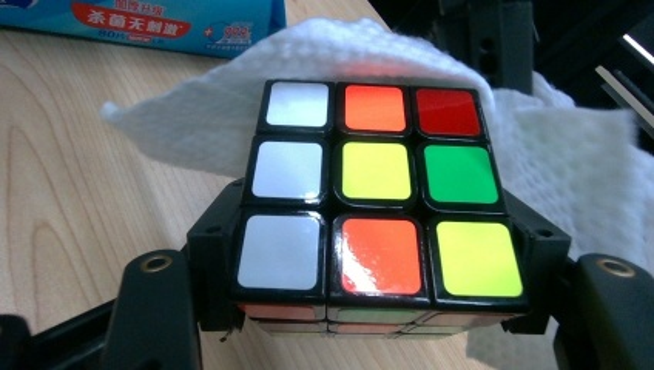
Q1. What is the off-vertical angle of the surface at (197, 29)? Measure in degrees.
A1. Approximately 5 deg.

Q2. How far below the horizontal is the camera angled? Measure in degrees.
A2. Approximately 40 deg.

